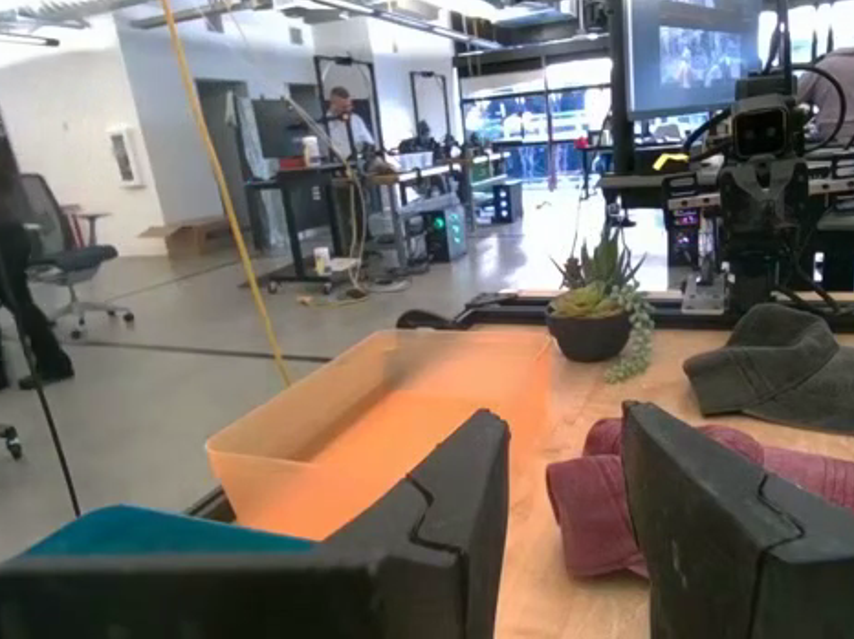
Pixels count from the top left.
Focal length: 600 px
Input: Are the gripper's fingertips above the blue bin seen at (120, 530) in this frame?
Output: Yes.
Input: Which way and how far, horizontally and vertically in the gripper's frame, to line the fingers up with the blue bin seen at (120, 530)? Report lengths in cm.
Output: The gripper should go 22.8 cm left and 17.2 cm down.
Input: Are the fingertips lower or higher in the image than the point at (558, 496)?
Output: The fingertips are higher in the image.
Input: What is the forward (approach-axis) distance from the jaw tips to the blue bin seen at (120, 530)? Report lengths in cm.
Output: Around 17.3 cm to go.
